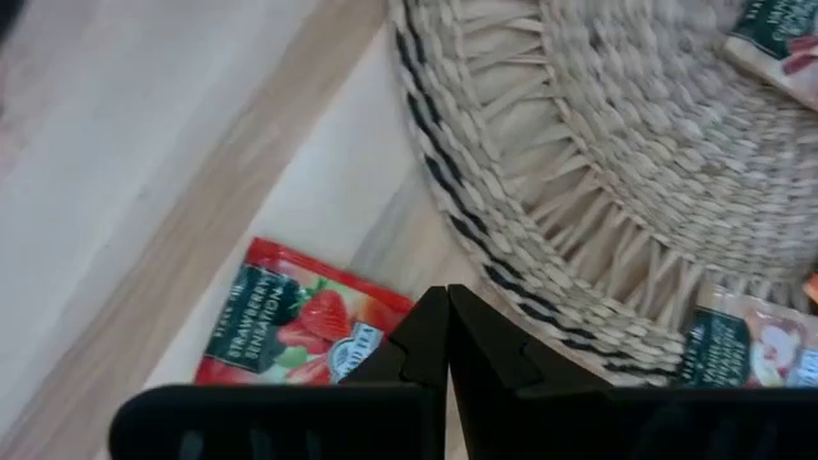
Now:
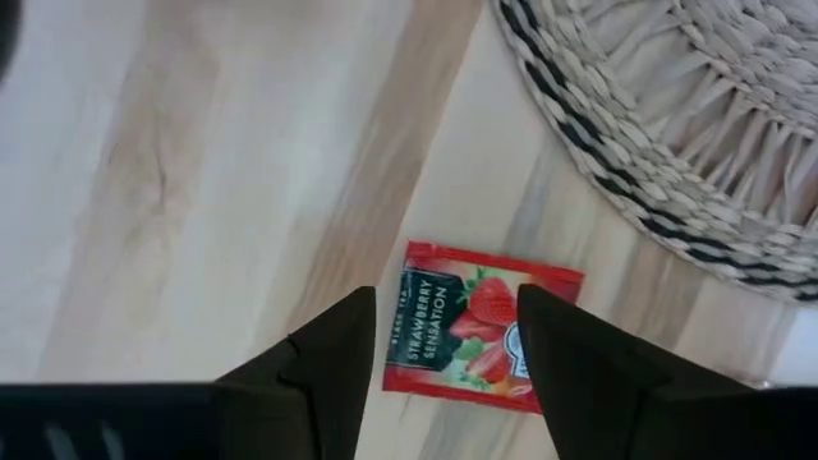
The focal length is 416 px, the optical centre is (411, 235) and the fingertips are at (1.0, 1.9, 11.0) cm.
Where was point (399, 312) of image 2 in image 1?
[229, 305]
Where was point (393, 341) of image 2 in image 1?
[217, 333]
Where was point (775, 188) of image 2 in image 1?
[606, 263]
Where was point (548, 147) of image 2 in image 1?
[413, 178]
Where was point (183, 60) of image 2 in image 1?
out of view
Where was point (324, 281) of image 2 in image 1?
[158, 258]
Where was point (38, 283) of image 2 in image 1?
out of view
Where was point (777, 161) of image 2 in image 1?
[611, 240]
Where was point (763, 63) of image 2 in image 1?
[615, 150]
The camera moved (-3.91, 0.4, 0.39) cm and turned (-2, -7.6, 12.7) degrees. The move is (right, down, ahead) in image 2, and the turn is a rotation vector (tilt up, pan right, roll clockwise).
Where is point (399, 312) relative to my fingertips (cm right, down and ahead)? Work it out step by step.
Match in image 1: (229, 305)
Lens distortion: small
Corrected for the turn = (229, 305) rotated by (2, 7.6, -12.7) degrees = (309, 318)
Disparity in x = 309 - 399 = -90 px
Pixels from centre = 309 - 411 = -102 px
Depth = (focal length · move right - pixels from centre · move ahead) / disparity = (416 · (-3.91) - (-102) · 0.39) / (-90) = (-1626.56 - (-39.78)) / (-90) = -1586.78 / (-90) = 17.6 cm
Right of the camera = (x - centre x) · depth / focal length = (399 - 411) · 17.6 / 416 = -0.5 cm
Down from the camera = (y - centre y) · depth / focal length = (312 - 235) · 17.6 / 416 = 3.3 cm
From the fingertips = (right, down, depth) - fingertips = (-0.5, 3.3, 17.6) - (1.0, 1.9, 11.0) = (-1.5, 1.4, 6.6) cm
Is that point where the fingertips would close? no
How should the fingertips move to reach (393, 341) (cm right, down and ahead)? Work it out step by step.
Match in image 1: (217, 333)
Lens distortion: small
Corrected for the turn = (217, 333) rotated by (2, 7.6, -12.7) degrees = (304, 346)
Disparity in x = 304 - 393 = -89 px
Pixels from centre = 304 - 411 = -107 px
Depth = (focal length · move right - pixels from centre · move ahead) / disparity = (416 · (-3.91) - (-107) · 0.39) / (-89) = (-1626.56 - (-41.73)) / (-89) = -1584.83 / (-89) = 17.8 cm
Right of the camera = (x - centre x) · depth / focal length = (393 - 411) · 17.8 / 416 = -0.8 cm
Down from the camera = (y - centre y) · depth / focal length = (341 - 235) · 17.8 / 416 = 4.5 cm
From the fingertips = (right, down, depth) - fingertips = (-0.8, 4.5, 17.8) - (1.0, 1.9, 11.0) = (-1.8, 2.6, 6.8) cm
Is that point where the fingertips would close? no
